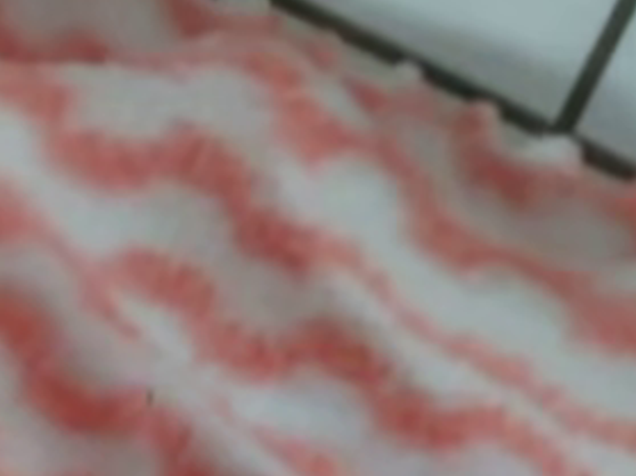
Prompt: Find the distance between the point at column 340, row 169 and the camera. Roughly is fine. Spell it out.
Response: Sixteen centimetres

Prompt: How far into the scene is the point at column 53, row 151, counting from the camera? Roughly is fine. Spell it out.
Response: Seventeen centimetres

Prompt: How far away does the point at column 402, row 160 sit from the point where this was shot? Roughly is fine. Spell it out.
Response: Sixteen centimetres

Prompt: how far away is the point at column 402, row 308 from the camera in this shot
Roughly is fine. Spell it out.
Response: Sixteen centimetres

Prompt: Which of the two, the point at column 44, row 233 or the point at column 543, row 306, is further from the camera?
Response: The point at column 44, row 233

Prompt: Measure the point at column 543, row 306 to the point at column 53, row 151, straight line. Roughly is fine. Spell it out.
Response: Six centimetres

